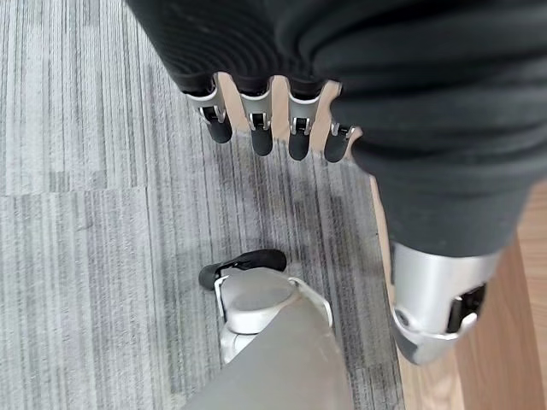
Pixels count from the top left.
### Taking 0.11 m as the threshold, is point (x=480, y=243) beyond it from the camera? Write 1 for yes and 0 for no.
0

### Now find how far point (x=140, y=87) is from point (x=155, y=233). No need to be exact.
0.31 m

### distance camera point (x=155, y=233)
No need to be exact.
0.53 m

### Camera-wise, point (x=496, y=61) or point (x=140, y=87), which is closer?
Point (x=496, y=61)

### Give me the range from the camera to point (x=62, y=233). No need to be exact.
0.50 m

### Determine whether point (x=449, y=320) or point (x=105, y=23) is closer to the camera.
Point (x=449, y=320)

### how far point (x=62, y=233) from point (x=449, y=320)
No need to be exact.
0.62 m

